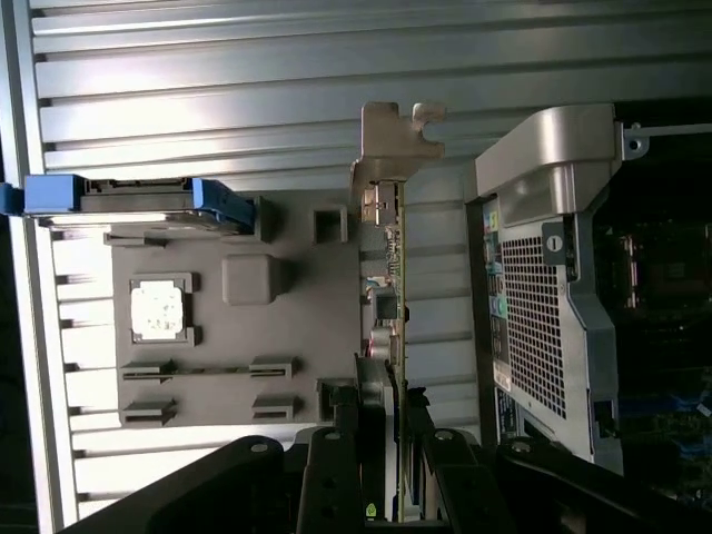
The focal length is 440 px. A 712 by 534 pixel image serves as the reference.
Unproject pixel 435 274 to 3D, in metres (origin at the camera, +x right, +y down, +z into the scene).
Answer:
(0.073, 0.002, 0.396)

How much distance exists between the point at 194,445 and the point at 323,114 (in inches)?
12.75

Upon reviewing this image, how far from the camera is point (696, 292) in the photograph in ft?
1.244

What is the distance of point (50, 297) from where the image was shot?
0.394 metres

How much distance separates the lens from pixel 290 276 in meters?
0.389

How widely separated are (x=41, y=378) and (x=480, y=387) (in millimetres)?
396

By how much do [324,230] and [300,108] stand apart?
11.5 centimetres

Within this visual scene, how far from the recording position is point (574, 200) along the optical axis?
0.757 ft

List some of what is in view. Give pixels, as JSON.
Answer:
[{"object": "gpu", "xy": [393, 267]}]

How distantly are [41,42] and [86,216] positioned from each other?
0.271 m

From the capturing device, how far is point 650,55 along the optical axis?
0.392m

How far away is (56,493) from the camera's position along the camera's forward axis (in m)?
0.400

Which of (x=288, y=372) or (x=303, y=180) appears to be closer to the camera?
(x=288, y=372)

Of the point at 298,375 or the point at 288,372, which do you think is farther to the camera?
the point at 298,375

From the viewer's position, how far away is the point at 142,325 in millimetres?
372

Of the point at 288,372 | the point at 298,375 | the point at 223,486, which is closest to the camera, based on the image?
the point at 223,486

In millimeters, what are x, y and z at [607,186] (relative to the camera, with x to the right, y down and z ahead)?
(141, -48, 242)

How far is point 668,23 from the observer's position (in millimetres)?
391
